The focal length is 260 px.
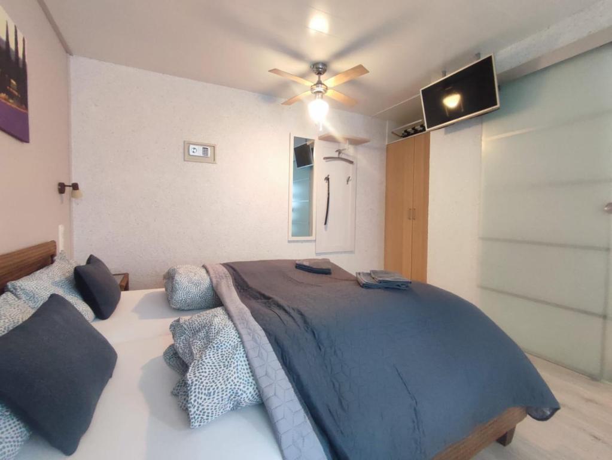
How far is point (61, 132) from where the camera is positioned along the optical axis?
2123 mm

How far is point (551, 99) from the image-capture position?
212 cm

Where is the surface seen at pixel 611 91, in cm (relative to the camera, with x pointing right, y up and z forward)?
(209, 95, 182)

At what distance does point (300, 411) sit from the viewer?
77 centimetres

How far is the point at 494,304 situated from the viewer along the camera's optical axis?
8.29 feet

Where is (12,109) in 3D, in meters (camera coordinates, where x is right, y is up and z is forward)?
(-1.47, 0.61, 1.33)

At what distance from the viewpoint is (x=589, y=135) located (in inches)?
76.0

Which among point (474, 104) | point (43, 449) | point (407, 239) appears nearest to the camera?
point (43, 449)

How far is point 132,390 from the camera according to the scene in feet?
2.95

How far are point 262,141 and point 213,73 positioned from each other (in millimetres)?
814

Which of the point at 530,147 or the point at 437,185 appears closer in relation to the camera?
the point at 530,147

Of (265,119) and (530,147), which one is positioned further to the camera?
(265,119)

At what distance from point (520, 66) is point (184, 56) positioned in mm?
2853

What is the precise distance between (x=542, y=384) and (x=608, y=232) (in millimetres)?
1385

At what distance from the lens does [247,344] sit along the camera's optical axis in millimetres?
920

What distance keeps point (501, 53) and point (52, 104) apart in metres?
3.64

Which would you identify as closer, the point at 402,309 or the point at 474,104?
the point at 402,309

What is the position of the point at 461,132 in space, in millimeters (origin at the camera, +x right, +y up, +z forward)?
(1636, 1022, 2787)

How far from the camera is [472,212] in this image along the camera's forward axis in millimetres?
2709

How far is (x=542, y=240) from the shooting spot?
219 cm

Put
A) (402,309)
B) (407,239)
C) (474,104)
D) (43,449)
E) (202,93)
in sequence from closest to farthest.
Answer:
(43,449), (402,309), (474,104), (202,93), (407,239)

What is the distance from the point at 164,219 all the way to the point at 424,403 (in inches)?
106

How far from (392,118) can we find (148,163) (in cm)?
321
